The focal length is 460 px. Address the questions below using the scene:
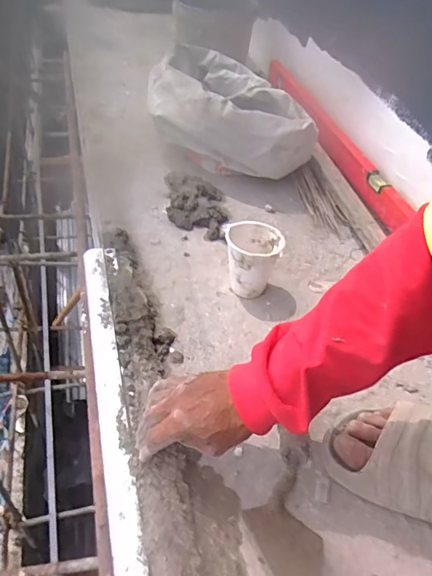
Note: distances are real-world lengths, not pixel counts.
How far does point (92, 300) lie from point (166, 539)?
319mm

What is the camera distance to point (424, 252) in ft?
0.98

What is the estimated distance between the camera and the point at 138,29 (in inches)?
55.90

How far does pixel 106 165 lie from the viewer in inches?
35.21

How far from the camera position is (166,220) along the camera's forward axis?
2.523ft

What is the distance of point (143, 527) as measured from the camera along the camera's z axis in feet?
1.37

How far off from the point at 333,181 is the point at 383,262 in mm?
527

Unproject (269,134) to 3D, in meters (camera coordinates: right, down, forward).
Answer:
(0.089, -0.257, 0.761)

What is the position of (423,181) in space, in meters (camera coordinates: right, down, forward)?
(0.320, -0.164, 0.703)

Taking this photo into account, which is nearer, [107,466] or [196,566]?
[196,566]

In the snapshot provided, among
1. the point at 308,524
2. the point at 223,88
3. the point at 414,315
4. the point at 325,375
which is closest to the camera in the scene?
the point at 414,315

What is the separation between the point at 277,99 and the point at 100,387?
1.990 feet

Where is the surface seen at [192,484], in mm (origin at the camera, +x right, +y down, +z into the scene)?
(-24, 198, 460)

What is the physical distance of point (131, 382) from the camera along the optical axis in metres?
0.53

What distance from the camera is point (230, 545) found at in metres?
0.43

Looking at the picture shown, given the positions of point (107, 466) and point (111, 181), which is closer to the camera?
point (107, 466)

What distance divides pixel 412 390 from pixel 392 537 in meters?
0.18

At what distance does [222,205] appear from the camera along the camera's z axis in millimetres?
821

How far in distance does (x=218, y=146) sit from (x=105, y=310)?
0.37 m

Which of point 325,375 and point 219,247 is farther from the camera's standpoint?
point 219,247

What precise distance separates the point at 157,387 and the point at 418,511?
0.28 meters

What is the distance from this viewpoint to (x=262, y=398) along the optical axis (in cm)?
38.8

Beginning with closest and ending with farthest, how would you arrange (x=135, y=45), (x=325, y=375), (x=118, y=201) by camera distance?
(x=325, y=375), (x=118, y=201), (x=135, y=45)
